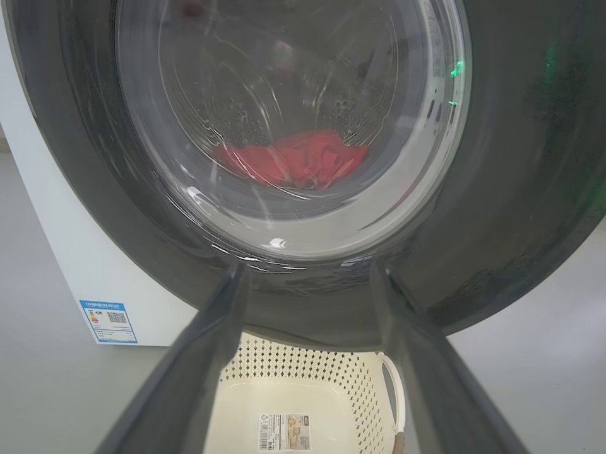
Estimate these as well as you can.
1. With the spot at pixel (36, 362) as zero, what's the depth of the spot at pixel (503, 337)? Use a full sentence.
The extra depth of the spot at pixel (503, 337) over the spot at pixel (36, 362) is 8 inches.
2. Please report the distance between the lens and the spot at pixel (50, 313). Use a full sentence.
Seen from the camera, the spot at pixel (50, 313) lies at a depth of 25 inches.
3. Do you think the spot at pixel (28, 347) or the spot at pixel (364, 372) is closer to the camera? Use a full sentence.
Comparing how far the spot at pixel (28, 347) and the spot at pixel (364, 372) are from the camera, the nearer is the spot at pixel (364, 372).
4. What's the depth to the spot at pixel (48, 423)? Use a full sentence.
The spot at pixel (48, 423) appears at a camera distance of 18 inches.
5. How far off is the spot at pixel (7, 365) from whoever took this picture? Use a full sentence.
The distance from the camera to the spot at pixel (7, 365) comes out to 20 inches.
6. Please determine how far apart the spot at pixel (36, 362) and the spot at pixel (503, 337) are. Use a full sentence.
The real-world distance between the spot at pixel (36, 362) and the spot at pixel (503, 337) is approximately 39 inches.
